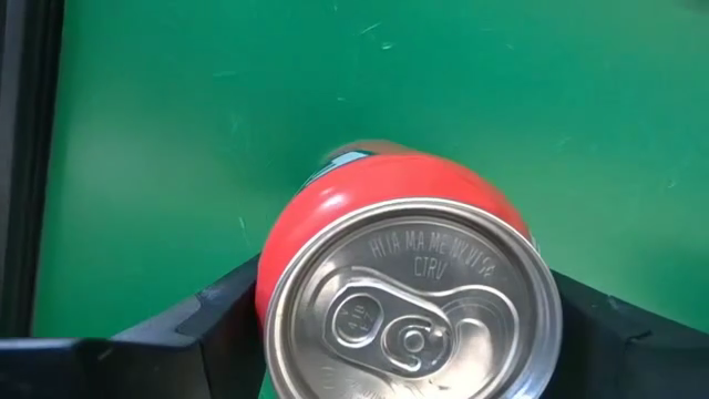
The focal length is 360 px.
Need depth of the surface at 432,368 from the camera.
72 millimetres.

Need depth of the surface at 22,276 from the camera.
200 millimetres.

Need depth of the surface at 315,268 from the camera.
69 millimetres.

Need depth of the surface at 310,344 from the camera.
71 millimetres.

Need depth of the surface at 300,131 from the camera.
194 millimetres.

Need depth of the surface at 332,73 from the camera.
186 millimetres.

